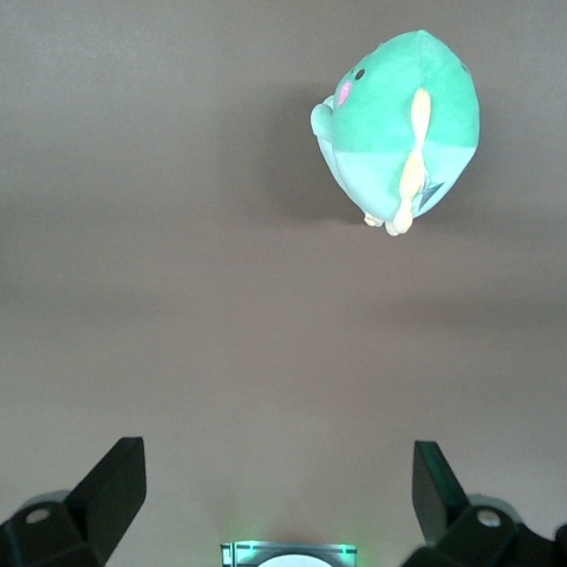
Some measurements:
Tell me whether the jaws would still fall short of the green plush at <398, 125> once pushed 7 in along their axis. no
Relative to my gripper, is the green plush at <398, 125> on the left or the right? right
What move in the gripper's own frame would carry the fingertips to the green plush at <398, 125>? 2.6 in to the right; 5.7 in up; 5.6 in forward
